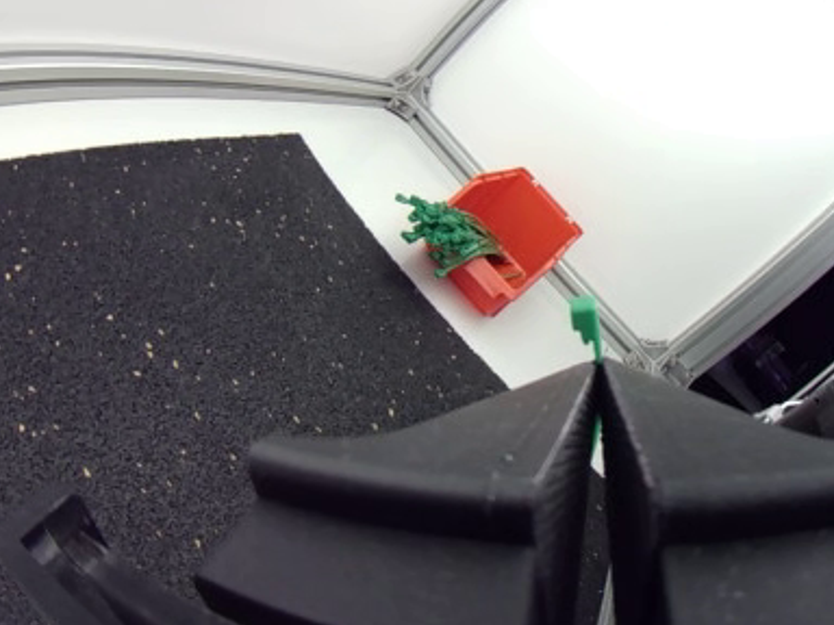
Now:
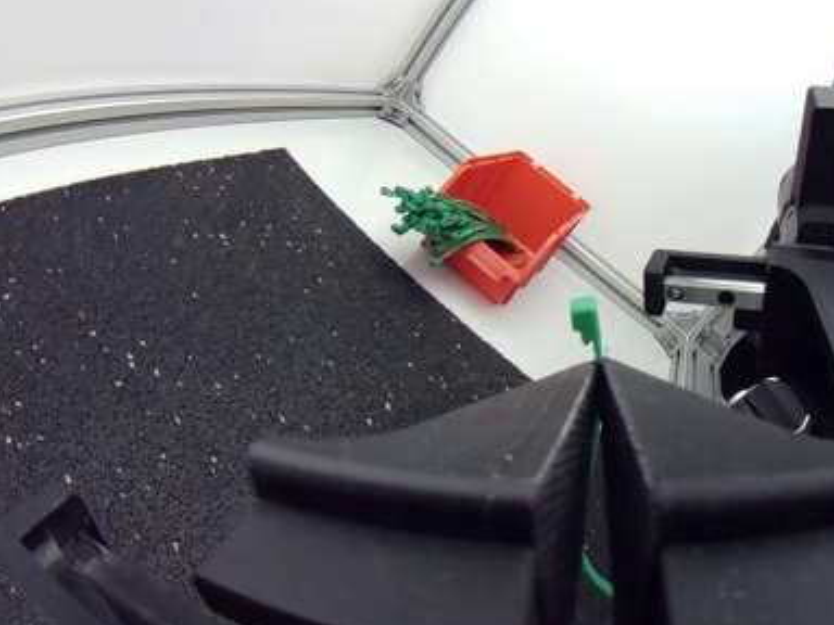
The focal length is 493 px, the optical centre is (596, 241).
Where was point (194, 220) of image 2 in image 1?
[211, 203]
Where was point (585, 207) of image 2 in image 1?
[578, 231]
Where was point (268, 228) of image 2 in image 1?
[282, 220]
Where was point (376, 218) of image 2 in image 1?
[387, 222]
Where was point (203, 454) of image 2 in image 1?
[222, 451]
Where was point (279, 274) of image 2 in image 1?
[292, 269]
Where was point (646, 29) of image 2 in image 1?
[661, 66]
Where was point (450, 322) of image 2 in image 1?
[447, 332]
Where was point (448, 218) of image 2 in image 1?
[458, 233]
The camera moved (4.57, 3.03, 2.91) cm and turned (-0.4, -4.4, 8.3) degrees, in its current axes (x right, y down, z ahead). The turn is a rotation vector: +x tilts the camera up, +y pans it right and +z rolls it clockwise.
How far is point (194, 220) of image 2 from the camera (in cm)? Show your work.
Match in image 1: (211, 203)
Lens distortion: too large to triangulate
Depth by eye ≈ 33.3 cm
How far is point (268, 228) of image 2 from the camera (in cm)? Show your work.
Match in image 1: (282, 220)
Lens distortion: too large to triangulate
Depth by eye ≈ 40.3 cm
